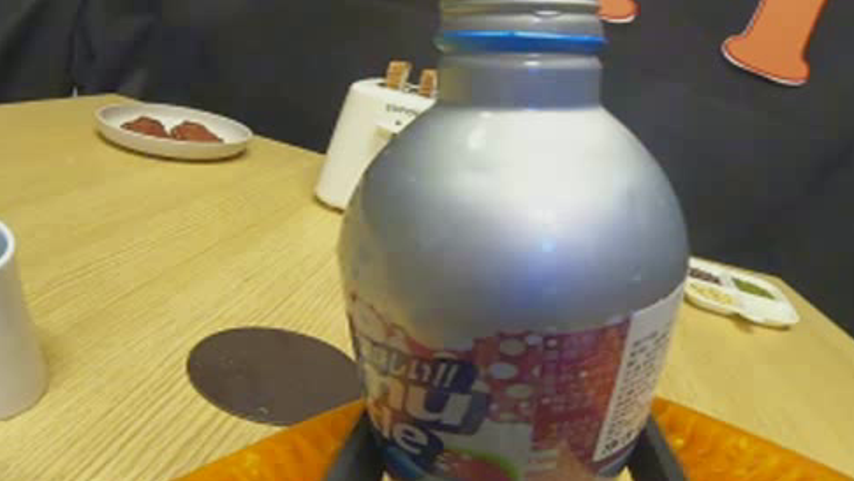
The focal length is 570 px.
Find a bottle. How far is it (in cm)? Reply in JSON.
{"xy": [515, 245], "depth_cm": 8.7}
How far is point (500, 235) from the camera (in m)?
0.088
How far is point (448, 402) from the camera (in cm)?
9.6
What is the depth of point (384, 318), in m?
0.096
